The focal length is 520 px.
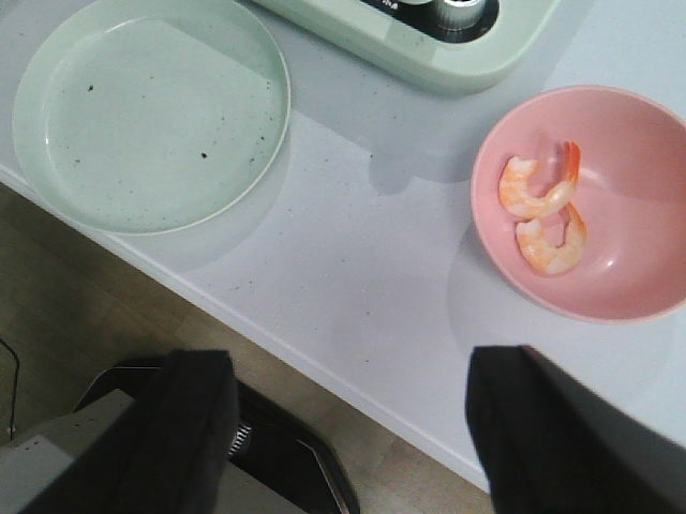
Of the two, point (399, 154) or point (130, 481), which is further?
point (399, 154)

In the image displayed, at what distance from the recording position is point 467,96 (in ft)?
1.209

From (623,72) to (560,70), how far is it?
0.043m

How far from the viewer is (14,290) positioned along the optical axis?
1223mm

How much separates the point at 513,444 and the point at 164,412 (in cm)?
5.6

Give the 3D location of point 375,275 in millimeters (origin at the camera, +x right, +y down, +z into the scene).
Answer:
(18, 19, 336)

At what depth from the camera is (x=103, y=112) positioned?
0.368m

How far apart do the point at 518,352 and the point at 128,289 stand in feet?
4.063

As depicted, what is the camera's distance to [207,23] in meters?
0.381

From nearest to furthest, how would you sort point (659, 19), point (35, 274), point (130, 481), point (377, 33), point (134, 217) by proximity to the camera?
point (130, 481) → point (377, 33) → point (134, 217) → point (659, 19) → point (35, 274)

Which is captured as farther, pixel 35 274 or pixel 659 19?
pixel 35 274

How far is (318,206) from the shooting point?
0.349m

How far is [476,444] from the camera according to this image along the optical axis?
105mm

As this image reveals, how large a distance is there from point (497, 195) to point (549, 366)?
24.3 cm

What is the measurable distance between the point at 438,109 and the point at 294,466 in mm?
840

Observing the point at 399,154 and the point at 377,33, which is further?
the point at 399,154

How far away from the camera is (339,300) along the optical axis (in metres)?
0.332

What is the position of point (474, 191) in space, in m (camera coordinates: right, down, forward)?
(0.069, -0.030, 0.285)

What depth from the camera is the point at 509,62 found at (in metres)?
0.311

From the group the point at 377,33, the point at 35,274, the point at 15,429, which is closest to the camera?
the point at 377,33

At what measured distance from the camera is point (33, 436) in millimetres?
683

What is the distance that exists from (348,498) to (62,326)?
73.8 cm

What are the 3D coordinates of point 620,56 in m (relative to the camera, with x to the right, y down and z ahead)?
(0.192, -0.134, 0.373)
